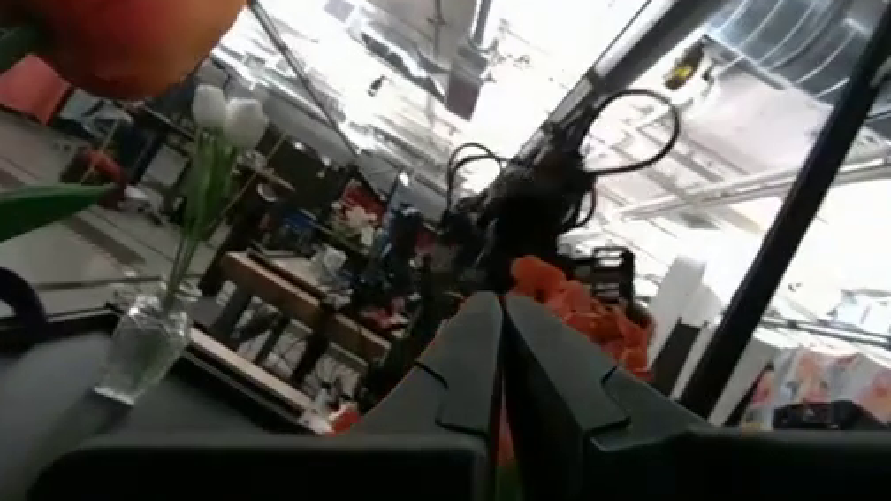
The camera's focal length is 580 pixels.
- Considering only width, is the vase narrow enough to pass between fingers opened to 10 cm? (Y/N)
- Y.
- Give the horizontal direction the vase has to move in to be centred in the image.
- Right.
